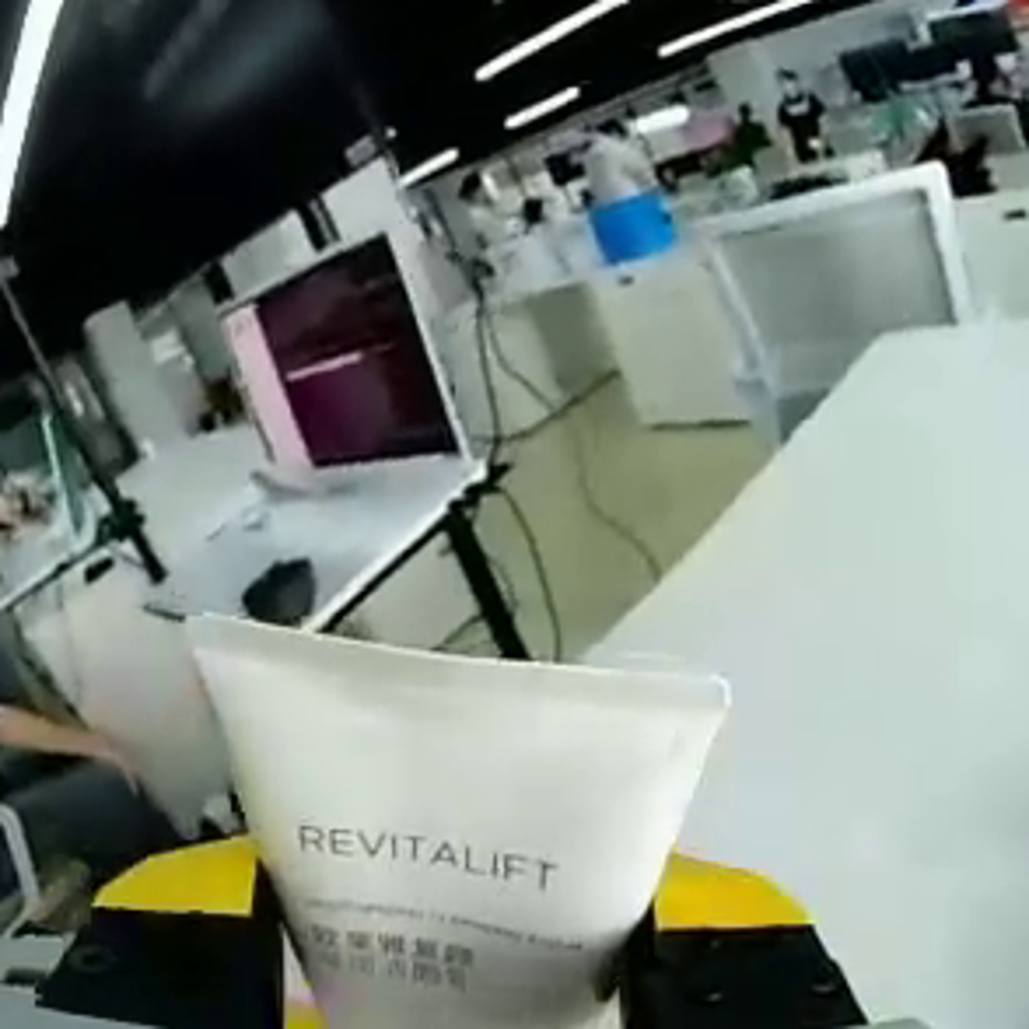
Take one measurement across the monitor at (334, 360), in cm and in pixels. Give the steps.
True size ≈ 20.8 cm
Edge pixels: (302, 271), (371, 461)
Size in the image = √((371 - 302)² + (461 - 271)²) = 202 px
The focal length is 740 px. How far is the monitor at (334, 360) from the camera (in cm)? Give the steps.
Depth = focal length · true size / size in the image = 740 · 20.8 / 202 = 76.2 cm
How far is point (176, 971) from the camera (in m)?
0.066
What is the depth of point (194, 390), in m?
5.207
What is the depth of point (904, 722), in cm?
36.2
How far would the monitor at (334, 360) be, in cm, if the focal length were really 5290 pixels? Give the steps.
Depth = focal length · true size / size in the image = 5290 · 20.8 / 202 = 544.7 cm
